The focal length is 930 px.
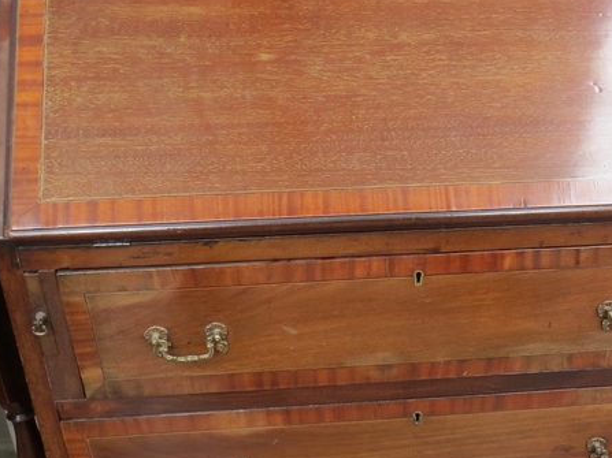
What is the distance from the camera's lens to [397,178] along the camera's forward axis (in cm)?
111

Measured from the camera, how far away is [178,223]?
1094mm

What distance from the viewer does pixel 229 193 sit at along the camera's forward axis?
1.11 metres

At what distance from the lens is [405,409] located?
1.24 m

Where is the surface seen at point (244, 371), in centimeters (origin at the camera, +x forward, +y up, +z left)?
(121, -18, 8)

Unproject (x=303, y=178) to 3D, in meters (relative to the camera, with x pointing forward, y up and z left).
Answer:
(1.12, 0.06, 0.00)

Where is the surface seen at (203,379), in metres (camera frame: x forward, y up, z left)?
(1.21, -0.19, 0.13)

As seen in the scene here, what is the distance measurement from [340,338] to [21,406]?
578 millimetres

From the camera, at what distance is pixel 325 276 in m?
1.14

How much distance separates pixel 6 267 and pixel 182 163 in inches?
9.2

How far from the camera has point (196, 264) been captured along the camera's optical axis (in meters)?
1.13

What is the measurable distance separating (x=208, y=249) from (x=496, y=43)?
45 centimetres

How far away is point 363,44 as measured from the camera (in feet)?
3.94

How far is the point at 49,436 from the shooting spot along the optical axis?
4.13ft

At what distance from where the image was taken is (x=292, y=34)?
47.5 inches

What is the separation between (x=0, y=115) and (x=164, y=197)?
0.72 ft

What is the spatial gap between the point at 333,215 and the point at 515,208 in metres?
0.21

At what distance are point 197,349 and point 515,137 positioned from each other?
0.48 m
